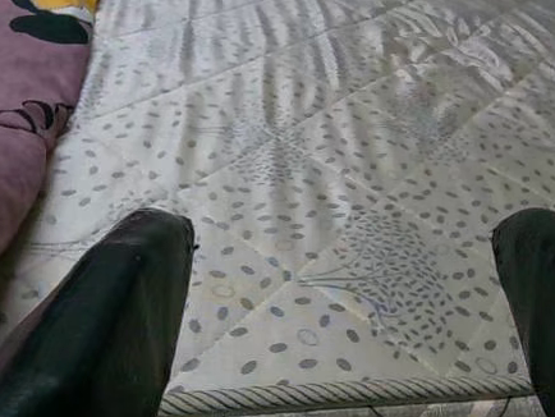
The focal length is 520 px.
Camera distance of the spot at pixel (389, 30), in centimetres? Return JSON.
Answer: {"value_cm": 58.0}
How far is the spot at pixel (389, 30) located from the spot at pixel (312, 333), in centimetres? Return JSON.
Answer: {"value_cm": 42.7}
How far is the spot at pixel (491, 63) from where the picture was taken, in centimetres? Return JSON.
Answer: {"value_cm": 55.8}
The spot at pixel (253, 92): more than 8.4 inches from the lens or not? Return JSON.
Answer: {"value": true}
